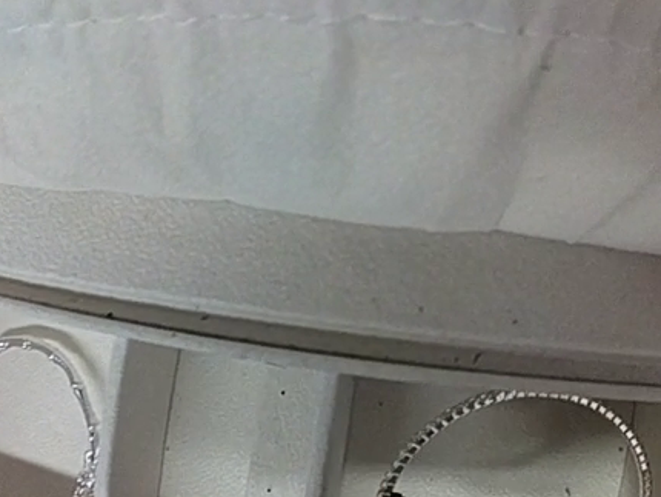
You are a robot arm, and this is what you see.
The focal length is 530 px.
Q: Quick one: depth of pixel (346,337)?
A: 85 mm
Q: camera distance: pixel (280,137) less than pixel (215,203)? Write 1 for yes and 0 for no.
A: 1
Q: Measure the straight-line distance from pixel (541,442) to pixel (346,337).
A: 78 mm
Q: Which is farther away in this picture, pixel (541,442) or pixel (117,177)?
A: Pixel (541,442)
